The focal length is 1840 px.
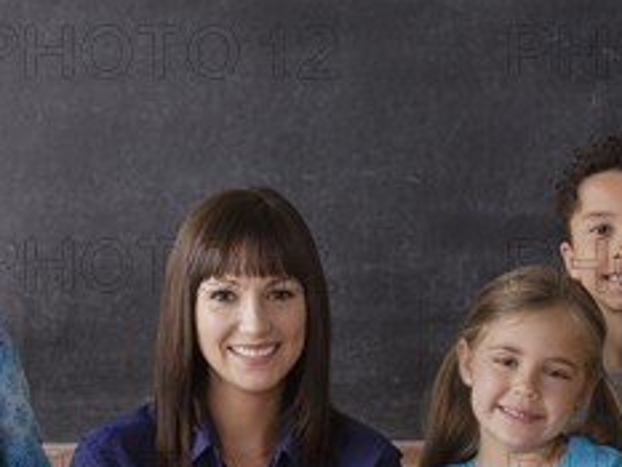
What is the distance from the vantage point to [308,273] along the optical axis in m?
2.44

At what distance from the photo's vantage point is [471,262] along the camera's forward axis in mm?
3112

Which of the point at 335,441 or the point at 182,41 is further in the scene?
the point at 182,41

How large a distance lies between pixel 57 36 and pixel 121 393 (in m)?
0.61

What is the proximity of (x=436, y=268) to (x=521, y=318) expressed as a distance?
0.64 meters

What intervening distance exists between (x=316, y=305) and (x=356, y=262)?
0.66 metres

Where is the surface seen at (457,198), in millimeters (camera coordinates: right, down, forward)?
(246, -58, 3117)

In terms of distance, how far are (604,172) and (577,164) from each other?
0.05 metres

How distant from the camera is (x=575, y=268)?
2.99 metres

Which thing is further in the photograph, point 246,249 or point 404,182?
point 404,182

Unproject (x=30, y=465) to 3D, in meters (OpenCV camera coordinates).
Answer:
(-0.42, 0.35, 2.71)

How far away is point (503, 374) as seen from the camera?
245 centimetres

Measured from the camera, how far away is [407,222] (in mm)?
3111

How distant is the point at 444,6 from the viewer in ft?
10.3

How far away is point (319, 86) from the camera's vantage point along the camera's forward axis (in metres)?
3.11

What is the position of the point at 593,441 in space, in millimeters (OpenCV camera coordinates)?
(384, 283, 2504)

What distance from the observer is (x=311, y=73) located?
123 inches

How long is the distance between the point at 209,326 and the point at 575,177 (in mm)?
854

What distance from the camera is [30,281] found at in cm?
307

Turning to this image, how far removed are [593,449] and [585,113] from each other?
2.88ft

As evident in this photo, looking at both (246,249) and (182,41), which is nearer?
(246,249)
